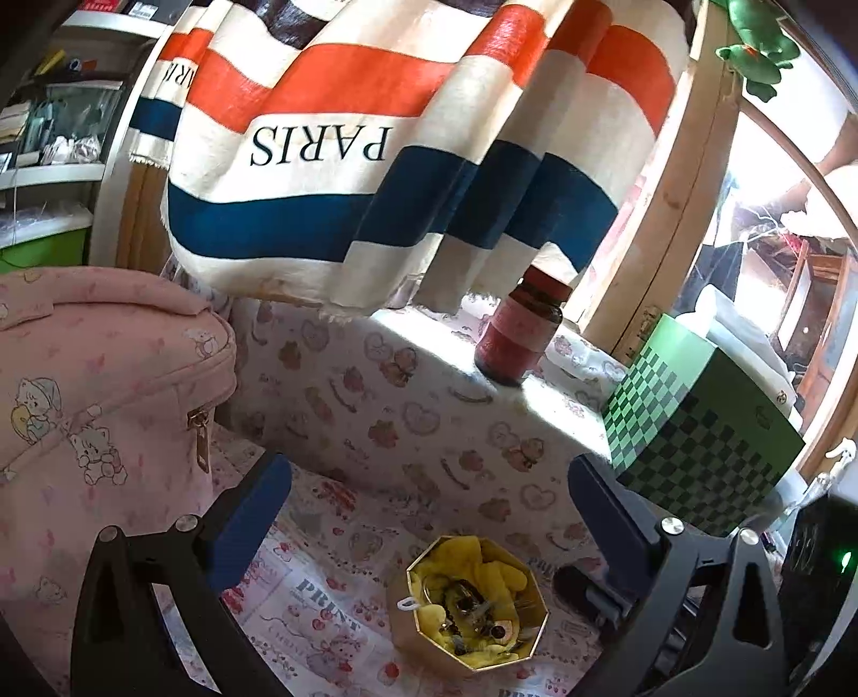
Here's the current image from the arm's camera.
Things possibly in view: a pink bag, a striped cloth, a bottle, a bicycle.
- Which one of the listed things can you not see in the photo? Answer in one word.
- Bicycle
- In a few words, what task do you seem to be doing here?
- Possibly reaching toward a small box
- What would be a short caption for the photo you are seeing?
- Gripper over a cluttered, pastel-patterned surface
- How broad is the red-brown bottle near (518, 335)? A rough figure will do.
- 5 cm
